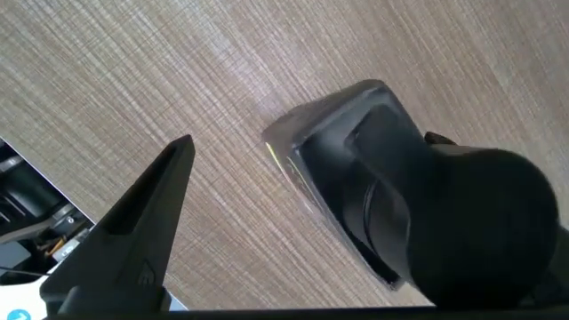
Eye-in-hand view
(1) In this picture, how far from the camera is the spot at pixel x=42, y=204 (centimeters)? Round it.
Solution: approximately 69 centimeters
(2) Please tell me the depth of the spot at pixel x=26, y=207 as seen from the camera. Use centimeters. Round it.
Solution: approximately 69 centimeters
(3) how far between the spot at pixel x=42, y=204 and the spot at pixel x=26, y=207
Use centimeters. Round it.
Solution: approximately 3 centimeters
